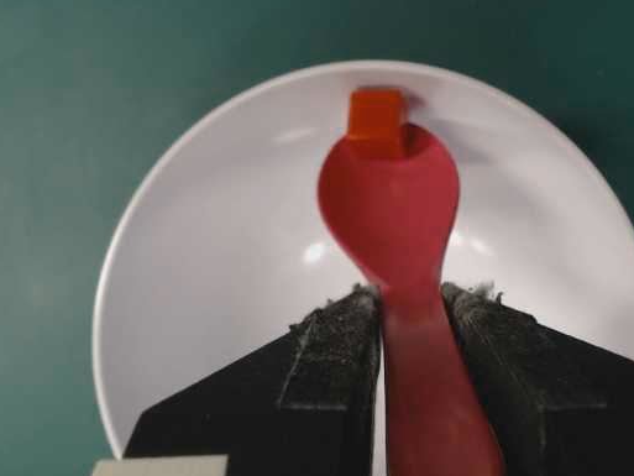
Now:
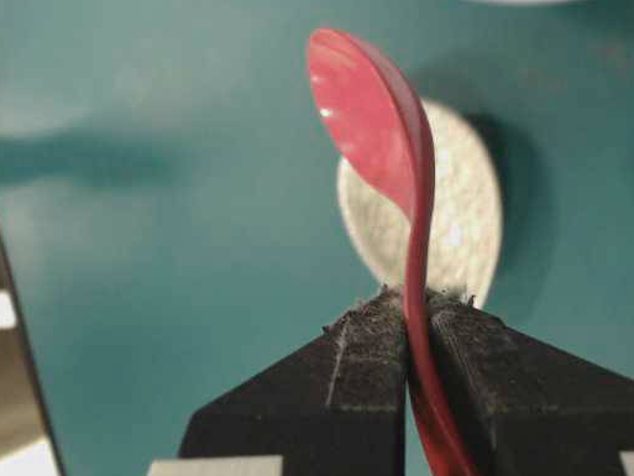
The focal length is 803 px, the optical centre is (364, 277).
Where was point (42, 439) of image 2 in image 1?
out of view
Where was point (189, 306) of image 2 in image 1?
out of view
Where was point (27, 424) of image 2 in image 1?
out of view
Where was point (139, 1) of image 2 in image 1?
out of view
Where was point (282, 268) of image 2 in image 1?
out of view
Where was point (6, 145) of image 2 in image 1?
out of view
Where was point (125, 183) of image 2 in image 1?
out of view
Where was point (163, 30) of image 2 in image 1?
out of view
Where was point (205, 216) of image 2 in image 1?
out of view
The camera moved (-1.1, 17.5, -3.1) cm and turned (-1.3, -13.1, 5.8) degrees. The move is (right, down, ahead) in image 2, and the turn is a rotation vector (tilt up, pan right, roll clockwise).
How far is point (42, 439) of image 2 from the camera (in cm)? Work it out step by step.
Same point in image 1: out of view, so can't triangulate
Depth ~ 42.7 cm
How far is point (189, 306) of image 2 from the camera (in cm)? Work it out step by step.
Same point in image 1: out of view, so can't triangulate
Depth ~ 38.5 cm
